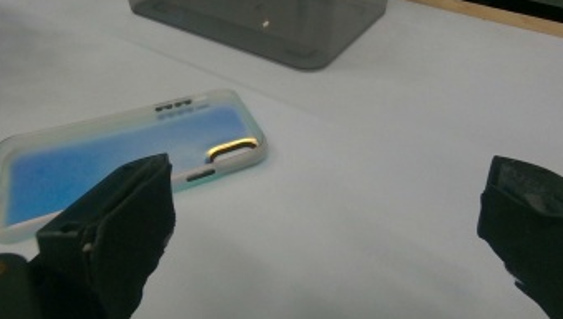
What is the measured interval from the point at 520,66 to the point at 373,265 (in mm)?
241

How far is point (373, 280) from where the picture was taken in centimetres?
16.3

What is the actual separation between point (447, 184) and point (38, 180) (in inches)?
9.10

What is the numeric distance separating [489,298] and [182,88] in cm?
23.1

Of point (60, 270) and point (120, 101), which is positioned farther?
point (120, 101)

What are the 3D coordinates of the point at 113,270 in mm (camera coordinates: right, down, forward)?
(-31, 20, 66)

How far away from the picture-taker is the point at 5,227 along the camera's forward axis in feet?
0.594

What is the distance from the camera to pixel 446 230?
18.2 cm

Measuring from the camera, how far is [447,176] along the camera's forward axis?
20.8 centimetres

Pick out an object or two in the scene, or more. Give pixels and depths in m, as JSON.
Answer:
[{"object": "case", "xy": [105, 157], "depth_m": 0.217}]

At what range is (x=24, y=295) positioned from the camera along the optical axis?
0.055 metres

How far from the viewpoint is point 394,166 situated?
0.700 feet

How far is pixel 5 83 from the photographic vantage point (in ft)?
0.893

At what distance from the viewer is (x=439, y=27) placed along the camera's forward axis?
34.8cm

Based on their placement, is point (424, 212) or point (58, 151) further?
point (58, 151)

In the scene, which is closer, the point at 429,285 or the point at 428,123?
the point at 429,285

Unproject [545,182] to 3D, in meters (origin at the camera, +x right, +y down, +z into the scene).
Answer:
(0.055, 0.005, 0.073)

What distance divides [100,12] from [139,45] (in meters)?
0.091
